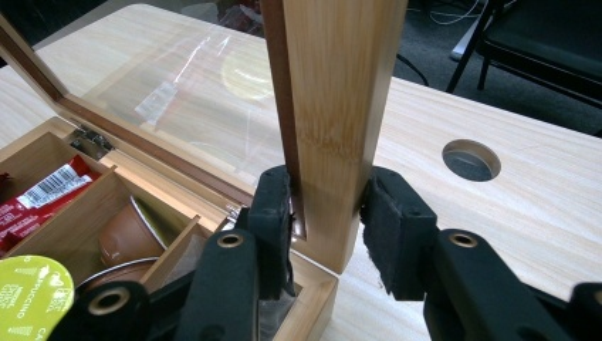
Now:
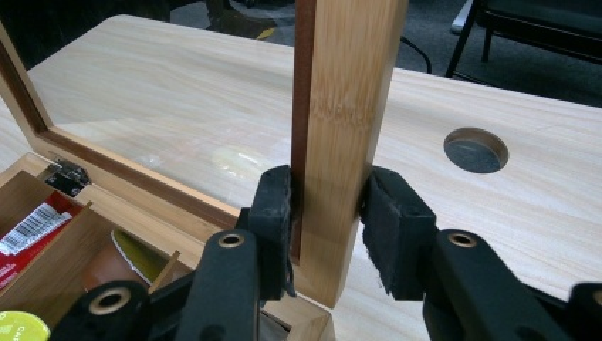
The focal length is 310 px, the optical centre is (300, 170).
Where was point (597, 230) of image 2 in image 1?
[574, 240]
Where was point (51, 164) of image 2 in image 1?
[76, 128]
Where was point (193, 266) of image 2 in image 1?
[212, 229]
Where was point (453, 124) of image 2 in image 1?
[452, 135]
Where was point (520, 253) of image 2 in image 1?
[505, 254]
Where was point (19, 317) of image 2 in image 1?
[42, 262]
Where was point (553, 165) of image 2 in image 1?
[539, 179]
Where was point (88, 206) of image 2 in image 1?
[113, 169]
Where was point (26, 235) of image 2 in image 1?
[47, 191]
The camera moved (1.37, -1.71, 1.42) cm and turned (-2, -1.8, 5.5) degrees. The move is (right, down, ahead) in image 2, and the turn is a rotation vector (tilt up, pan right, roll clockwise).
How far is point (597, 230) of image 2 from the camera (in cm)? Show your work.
Match in image 1: (574, 240)
Lens distortion: small
Without the rotation = (574, 240) rotated by (2, 1.8, -5.5) degrees = (595, 203)
Parallax in y = 203 - 230 = -27 px
Pixels from centre = 203 - 170 = 33 px
Depth = (focal length * move down - pixels from centre * move ahead) / parallax = (310 * (-1.71) - 33 * 1.42) / (-27) = (-530.1 - 46.86) / (-27) = -576.96 / (-27) = 21.4 cm
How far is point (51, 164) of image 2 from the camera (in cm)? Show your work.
Match in image 1: (76, 128)
Lens distortion: small
Without the rotation = (76, 128) rotated by (2, 1.8, -5.5) degrees = (86, 139)
Parallax in x = 86 - 51 = 35 px
Pixels from centre = 86 - 300 = -214 px
Depth = (focal length * move right - pixels from centre * move ahead) / parallax = (310 * 1.37 - (-214) * 1.42) / 35 = (424.7 - (-303.88)) / 35 = 728.58 / 35 = 20.8 cm
